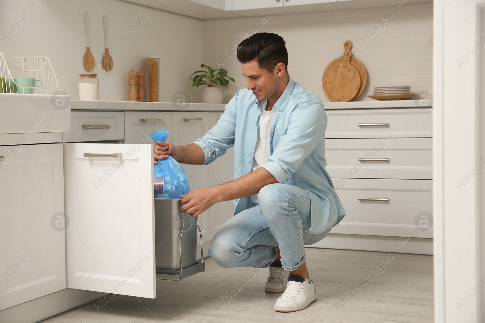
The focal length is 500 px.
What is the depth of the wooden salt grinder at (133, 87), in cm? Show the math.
Opposite edges: (132, 70), (132, 101)
Actual size ≈ 18.8 cm
Size in the image = 101 - 70 = 31 px
Depth = focal length · actual size / size in the image = 500 · 18.8 / 31 = 303.2 cm
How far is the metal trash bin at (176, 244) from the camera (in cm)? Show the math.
Opposite edges: (177, 199), (179, 280)
Actual size ≈ 29.3 cm
Size in the image = √((179 - 177)² + (280 - 199)²) = 81 px
Depth = focal length · actual size / size in the image = 500 · 29.3 / 81 = 180.9 cm
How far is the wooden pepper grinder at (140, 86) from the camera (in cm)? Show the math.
Opposite edges: (140, 70), (141, 101)
Actual size ≈ 19.0 cm
Size in the image = √((141 - 140)² + (101 - 70)²) = 31 px
Depth = focal length · actual size / size in the image = 500 · 19.0 / 31 = 306.5 cm
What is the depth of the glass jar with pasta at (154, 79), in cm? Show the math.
Opposite edges: (154, 56), (154, 101)
Actual size ≈ 28.7 cm
Size in the image = 101 - 56 = 45 px
Depth = focal length · actual size / size in the image = 500 · 28.7 / 45 = 318.9 cm
